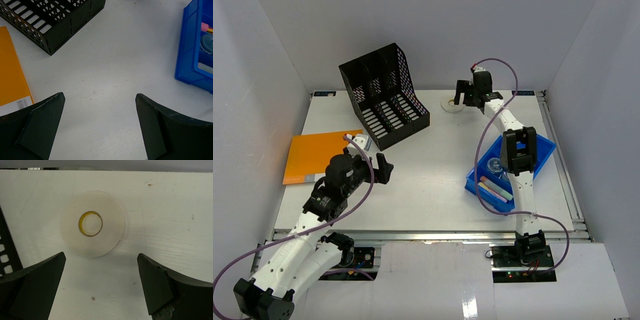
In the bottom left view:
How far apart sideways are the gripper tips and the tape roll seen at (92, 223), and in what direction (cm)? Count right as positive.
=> -1.8
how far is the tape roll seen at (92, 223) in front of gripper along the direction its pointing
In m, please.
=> 0.083
